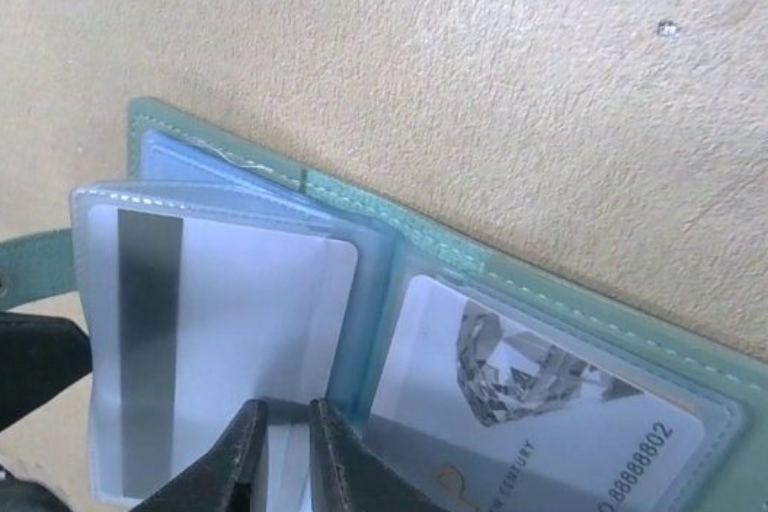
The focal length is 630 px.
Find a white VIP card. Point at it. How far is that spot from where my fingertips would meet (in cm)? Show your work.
Where the fingertips would meet: at (287, 411), depth ~ 15.0 cm
White VIP card: at (528, 426), depth ~ 11.8 cm
Forward = object depth - fingertip depth = 11.8 - 15.0 = -3.2 cm
Right of the fingertips ~ 4.5 cm
Down from the fingertips ~ 0.0 cm
Total distance = sqrt(forward**2 + right**2 + down**2) = sqrt((-3.2)**2 + 4.5**2 + 0.0**2) = 5.5 cm
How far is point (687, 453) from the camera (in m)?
0.103
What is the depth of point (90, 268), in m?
0.131
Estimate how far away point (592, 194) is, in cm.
10.2
